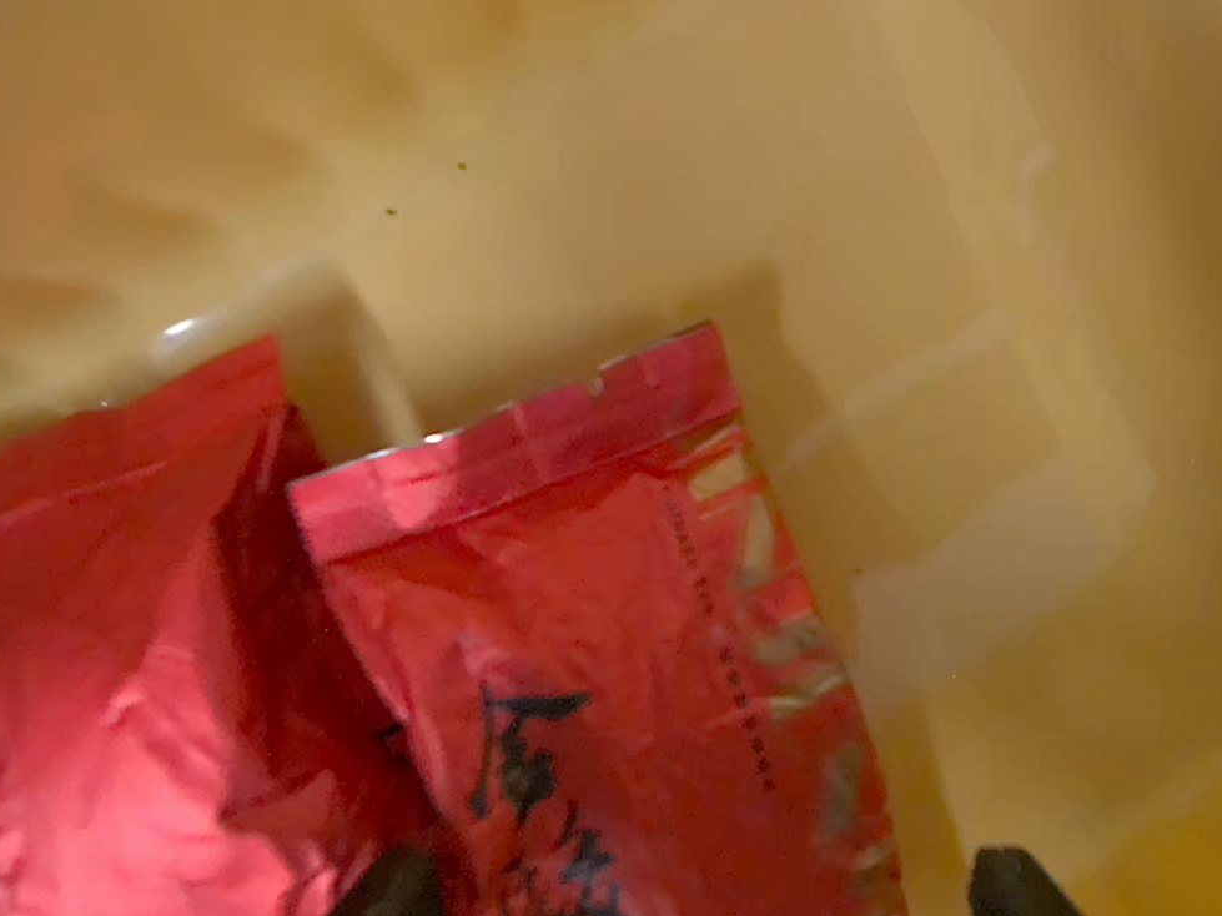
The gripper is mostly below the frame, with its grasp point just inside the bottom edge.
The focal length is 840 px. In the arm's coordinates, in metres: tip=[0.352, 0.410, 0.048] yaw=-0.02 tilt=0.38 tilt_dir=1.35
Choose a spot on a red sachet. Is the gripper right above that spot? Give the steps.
Red sachet: pixel (562, 568)
Spot straight below the gripper: (692, 860)
Error right in the picture ~ -0.016 m
Error up in the picture ~ 0.033 m
Picture right, in the arm's axes = (cos(yaw), sin(yaw)) = (cos(-0.02), sin(-0.02)) = (1.000, -0.020)
Picture up, in the arm's axes = (-sin(yaw), cos(yaw)) = (0.020, 1.000)
Move = error right * picture right + error up * picture up = -0.016 * (1.000, -0.020) + 0.033 * (0.020, 1.000) = (-0.015, 0.033) m
New position = tip + move = (0.352, 0.410) + (-0.015, 0.033) = (0.337, 0.443) m
Length of the move = sqrt((-0.015)**2 + 0.033**2) = 0.036 m
Lined up (within 0.02 m)? 0.036 >= 0.02, so no
